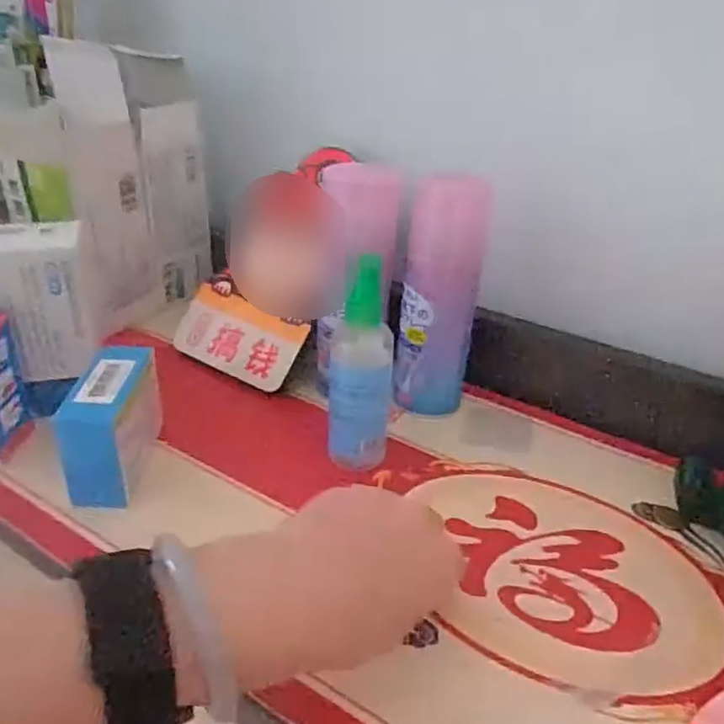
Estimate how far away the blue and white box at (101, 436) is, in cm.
41.9
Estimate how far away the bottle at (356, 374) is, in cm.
41.8
